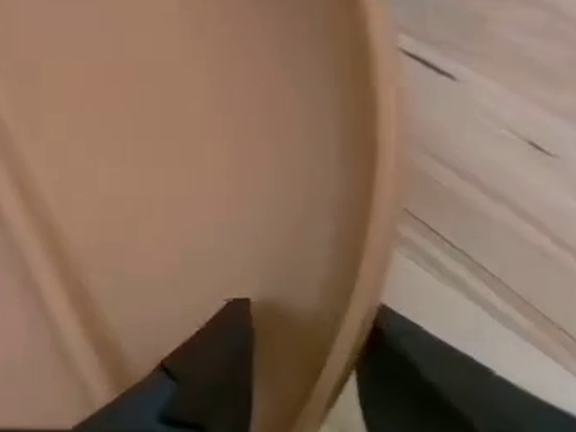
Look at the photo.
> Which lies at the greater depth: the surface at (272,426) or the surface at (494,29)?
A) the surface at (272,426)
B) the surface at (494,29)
B
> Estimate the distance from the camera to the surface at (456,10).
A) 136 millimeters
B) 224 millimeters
A
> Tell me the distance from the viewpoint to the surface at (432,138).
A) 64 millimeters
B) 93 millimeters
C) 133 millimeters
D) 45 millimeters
C
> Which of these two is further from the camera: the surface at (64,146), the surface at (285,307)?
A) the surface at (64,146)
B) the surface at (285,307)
A
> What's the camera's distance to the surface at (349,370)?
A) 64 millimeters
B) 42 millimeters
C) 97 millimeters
C
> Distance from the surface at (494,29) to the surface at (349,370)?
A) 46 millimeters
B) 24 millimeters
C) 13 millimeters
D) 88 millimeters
D
